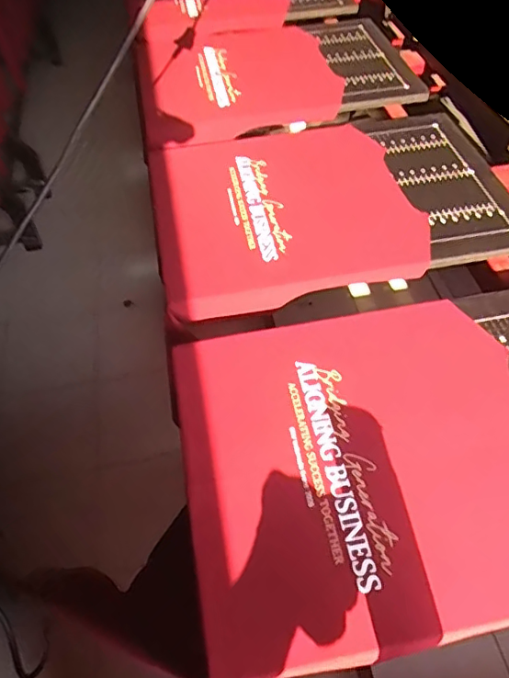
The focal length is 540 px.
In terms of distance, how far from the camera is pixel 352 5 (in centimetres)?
153.2

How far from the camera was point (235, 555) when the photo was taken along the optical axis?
558mm

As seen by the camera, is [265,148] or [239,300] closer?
[239,300]

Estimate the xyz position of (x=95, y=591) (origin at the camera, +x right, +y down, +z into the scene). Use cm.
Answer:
(-22.6, 35.7, 76.1)

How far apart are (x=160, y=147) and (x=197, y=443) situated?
724mm

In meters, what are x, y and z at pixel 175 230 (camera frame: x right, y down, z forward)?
(-0.130, -0.180, 0.891)

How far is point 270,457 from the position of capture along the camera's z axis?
624 mm

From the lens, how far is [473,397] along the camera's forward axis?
0.672m

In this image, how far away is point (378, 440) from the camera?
0.638 meters

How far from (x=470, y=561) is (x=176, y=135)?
3.243 feet

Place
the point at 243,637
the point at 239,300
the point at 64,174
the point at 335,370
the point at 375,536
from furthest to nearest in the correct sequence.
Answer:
the point at 64,174
the point at 239,300
the point at 335,370
the point at 375,536
the point at 243,637

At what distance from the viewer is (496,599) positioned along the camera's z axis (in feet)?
1.750

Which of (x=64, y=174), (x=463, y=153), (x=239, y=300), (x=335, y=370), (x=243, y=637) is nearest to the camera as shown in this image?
(x=243, y=637)

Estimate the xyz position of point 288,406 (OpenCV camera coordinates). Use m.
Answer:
(0.043, 0.084, 0.667)

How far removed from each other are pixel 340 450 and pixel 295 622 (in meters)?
0.192

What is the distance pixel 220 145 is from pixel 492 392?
2.375 ft

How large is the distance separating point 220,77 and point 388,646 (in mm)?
1169

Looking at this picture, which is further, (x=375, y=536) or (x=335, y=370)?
(x=335, y=370)

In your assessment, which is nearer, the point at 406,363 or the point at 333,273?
the point at 406,363

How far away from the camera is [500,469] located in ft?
2.035

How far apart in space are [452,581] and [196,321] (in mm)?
482

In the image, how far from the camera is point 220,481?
24.19 inches

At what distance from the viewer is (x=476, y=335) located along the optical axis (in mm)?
733
